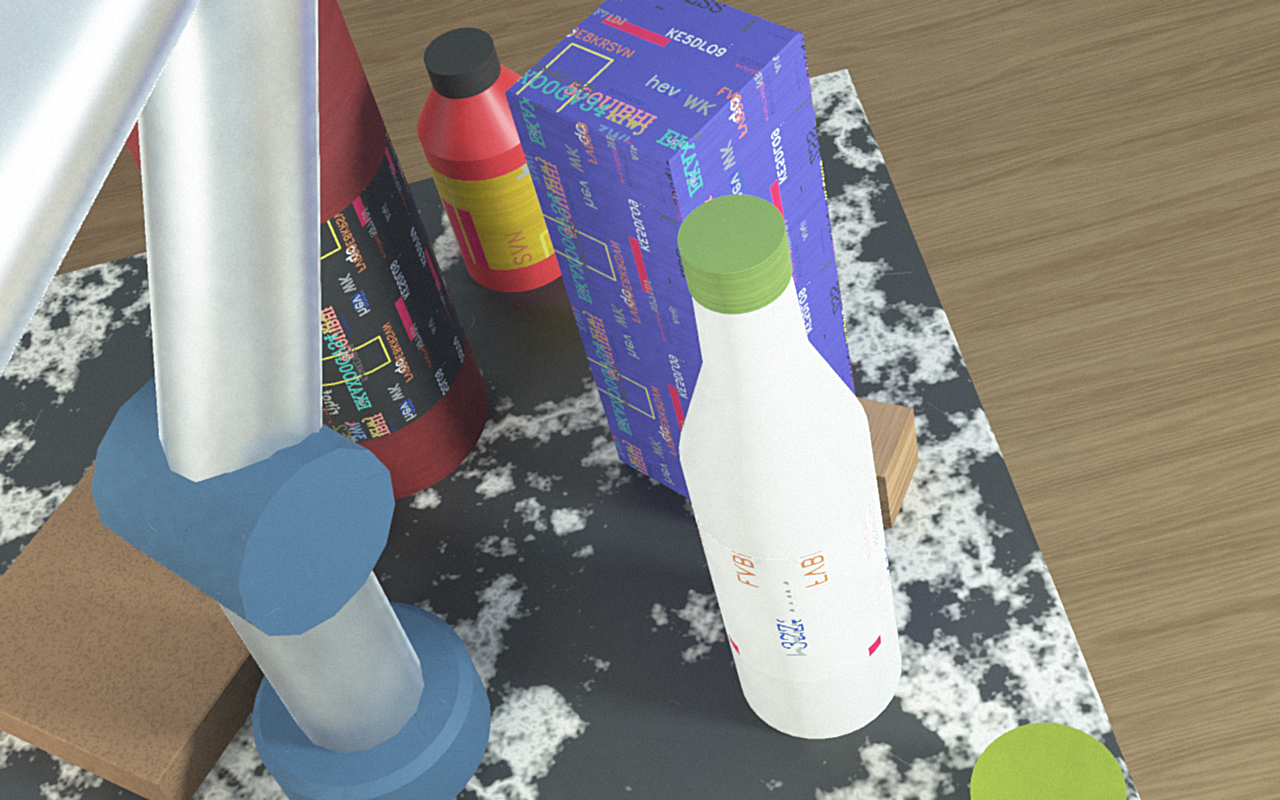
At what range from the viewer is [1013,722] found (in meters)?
0.650

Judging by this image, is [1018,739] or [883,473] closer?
[1018,739]

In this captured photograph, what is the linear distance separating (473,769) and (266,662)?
0.099 meters

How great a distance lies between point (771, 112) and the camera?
1.974ft

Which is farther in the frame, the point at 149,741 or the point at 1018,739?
the point at 149,741

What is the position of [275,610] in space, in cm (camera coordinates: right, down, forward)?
(-11.0, 6.4, 55.4)

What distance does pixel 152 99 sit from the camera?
19.16 inches

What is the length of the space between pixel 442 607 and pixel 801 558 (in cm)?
20.4

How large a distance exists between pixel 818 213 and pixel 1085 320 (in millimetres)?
987

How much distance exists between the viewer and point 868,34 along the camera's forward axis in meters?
1.877

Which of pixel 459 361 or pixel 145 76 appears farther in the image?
pixel 459 361

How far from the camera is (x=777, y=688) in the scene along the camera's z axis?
63.9 centimetres

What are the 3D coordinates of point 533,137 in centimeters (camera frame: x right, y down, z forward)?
(-3.6, -8.8, 61.4)

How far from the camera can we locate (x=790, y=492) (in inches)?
21.71

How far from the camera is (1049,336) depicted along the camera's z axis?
5.192ft

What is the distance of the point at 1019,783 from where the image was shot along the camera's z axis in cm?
60.2
